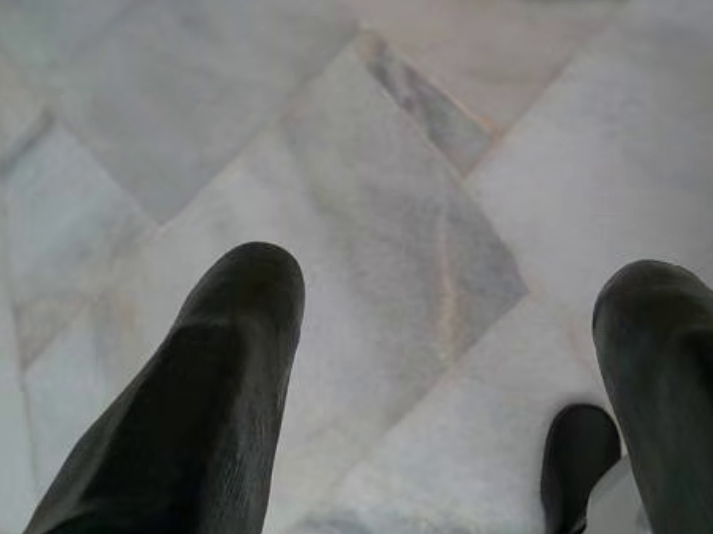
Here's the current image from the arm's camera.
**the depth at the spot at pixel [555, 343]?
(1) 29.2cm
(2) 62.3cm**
(2) 62.3cm

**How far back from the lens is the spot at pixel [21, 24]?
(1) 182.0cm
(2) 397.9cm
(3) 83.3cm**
(3) 83.3cm

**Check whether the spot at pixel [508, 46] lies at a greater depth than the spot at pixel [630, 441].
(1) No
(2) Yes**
(2) Yes

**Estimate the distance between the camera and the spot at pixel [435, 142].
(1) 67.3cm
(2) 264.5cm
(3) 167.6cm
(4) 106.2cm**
(1) 67.3cm

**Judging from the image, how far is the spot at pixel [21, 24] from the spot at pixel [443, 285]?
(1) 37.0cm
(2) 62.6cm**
(2) 62.6cm

